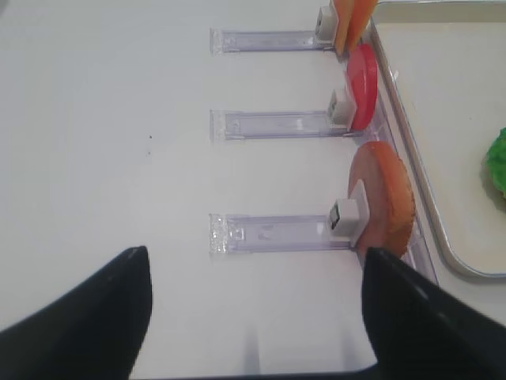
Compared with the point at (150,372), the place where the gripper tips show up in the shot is higher.
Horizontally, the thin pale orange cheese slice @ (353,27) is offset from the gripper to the right.
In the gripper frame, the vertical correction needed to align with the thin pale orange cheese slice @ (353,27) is 6 centimetres up.
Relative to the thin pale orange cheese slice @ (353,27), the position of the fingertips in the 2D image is lower.
